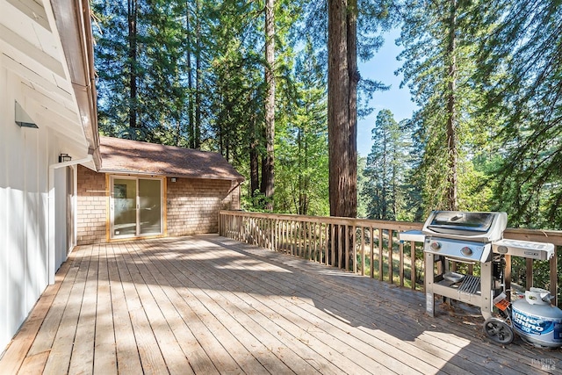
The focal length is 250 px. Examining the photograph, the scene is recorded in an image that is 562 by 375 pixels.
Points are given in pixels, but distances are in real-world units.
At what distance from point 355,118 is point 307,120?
10.6 meters

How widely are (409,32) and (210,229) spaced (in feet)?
31.1

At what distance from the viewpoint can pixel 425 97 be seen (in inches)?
343

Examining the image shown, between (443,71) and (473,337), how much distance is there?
8.62m

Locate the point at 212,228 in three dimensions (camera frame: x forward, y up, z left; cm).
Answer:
(893, -150, 248)

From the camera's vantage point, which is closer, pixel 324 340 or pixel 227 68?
pixel 324 340

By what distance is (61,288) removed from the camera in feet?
11.3

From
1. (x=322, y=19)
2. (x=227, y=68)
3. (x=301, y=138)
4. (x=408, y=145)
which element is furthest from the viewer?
(x=408, y=145)

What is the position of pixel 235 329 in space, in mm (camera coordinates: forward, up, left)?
(2338, -1356, 431)

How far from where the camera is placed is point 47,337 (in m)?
2.22

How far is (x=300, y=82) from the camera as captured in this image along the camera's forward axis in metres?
12.0

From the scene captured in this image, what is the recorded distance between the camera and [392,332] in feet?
7.47

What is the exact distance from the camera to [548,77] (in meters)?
3.99

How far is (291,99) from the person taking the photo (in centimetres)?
1044

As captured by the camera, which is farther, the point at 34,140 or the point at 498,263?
the point at 34,140

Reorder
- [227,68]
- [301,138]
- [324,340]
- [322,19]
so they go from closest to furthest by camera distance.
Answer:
[324,340] → [322,19] → [227,68] → [301,138]

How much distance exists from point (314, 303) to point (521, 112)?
4697 mm

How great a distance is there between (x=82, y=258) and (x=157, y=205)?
281 centimetres

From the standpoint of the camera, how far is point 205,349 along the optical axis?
6.59 feet

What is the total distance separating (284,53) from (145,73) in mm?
6770

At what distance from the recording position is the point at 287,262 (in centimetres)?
484

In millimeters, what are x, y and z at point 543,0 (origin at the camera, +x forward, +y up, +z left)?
(3684, 2810, -3937)

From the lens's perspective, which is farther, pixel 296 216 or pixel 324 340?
pixel 296 216
